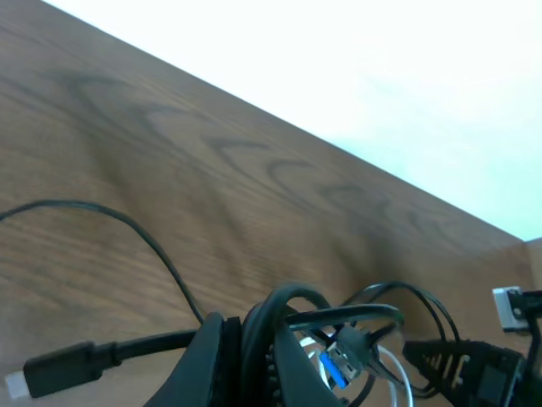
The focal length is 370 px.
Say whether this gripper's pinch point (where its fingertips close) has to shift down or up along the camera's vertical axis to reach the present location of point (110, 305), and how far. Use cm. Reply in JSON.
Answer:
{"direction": "down", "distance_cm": 7.0}

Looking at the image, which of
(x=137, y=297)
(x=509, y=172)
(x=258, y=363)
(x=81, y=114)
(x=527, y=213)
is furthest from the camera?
(x=527, y=213)

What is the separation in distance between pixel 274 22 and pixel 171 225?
0.282 metres

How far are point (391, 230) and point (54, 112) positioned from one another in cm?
56.0

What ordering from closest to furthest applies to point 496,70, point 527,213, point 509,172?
point 496,70
point 509,172
point 527,213

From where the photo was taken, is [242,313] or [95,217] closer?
[95,217]

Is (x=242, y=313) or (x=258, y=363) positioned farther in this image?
(x=242, y=313)

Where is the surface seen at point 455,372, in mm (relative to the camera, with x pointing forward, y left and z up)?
(368, -179, -164)

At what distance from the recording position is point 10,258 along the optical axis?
0.323 metres

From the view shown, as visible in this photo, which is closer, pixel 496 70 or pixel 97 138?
pixel 97 138

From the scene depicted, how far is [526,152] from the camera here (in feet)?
2.186

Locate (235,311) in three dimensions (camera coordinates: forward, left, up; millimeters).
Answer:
(440, 44, -130)

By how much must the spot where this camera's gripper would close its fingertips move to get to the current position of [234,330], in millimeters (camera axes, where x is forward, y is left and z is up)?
(-11, 1, 5)

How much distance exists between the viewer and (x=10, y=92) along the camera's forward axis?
374mm

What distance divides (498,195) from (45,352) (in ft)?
2.773

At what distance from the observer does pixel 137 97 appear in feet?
1.524

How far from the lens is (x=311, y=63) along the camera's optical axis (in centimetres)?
51.4

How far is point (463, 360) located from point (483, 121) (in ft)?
1.300

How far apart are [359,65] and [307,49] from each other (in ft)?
0.253

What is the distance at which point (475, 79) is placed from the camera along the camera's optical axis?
52.9 cm

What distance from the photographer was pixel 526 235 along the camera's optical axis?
0.960 meters

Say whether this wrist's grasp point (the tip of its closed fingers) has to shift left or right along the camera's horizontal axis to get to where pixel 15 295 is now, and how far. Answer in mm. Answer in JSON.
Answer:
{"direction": "left", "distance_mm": 225}

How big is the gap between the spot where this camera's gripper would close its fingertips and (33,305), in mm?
315

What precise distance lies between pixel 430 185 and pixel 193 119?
1.707 feet

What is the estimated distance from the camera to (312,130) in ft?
2.098

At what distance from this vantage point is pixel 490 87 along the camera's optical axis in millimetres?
540

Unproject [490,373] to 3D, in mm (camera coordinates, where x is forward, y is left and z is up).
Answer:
(327, -188, -146)
